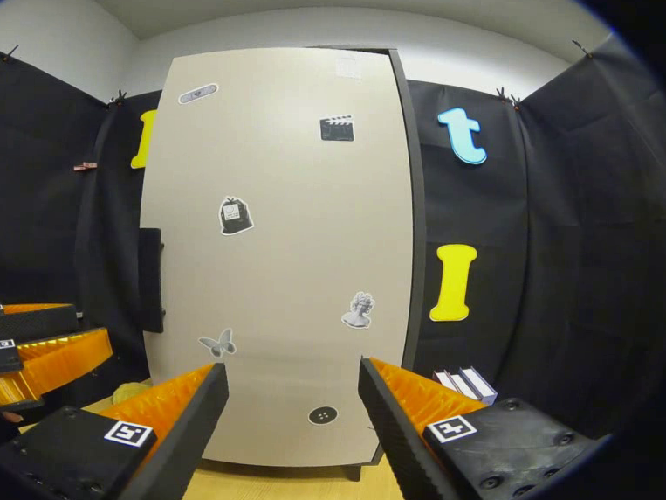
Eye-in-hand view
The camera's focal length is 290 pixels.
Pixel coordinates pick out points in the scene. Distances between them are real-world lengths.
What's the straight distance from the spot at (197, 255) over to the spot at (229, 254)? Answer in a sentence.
The spot at (197, 255) and the spot at (229, 254) are 4.1 cm apart.
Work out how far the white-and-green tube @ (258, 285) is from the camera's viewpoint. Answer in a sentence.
No white-and-green tube in view, so I can't say.
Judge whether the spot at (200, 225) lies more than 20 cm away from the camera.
yes
